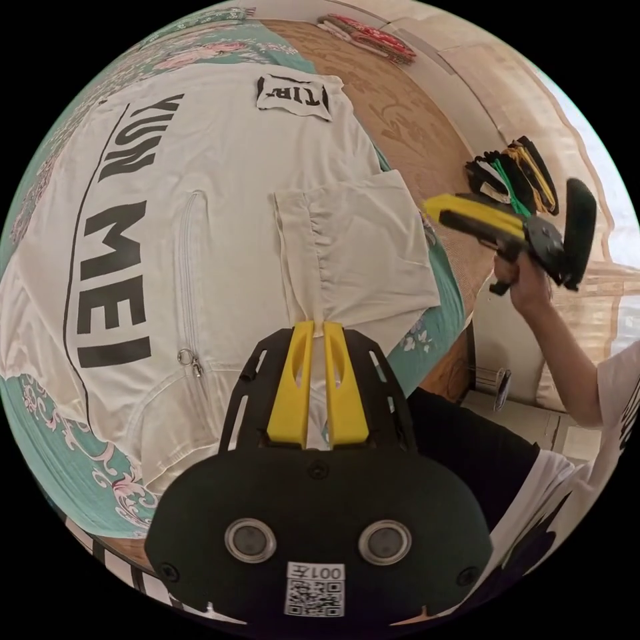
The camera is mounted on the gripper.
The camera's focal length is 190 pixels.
Distance of the spot at pixel x=208, y=415 relative to the spot at pixel x=211, y=215 (centimeters)? Leave out the unit. -> 22.0
Which is closer to the camera if you compare the spot at pixel x=267, y=390 and the spot at pixel x=389, y=287? -> spot at pixel x=267, y=390
depth from camera for the spot at pixel x=211, y=215
Measure in centimeters. Leave out the unit. -> 16.9
Which is further into the scene, the spot at pixel x=468, y=375 or the spot at pixel x=209, y=449? -> spot at pixel x=468, y=375
Tell me the distance from the camera to the spot at pixel x=191, y=251. Measure in centimeters. Leave out the unit. -> 16.4
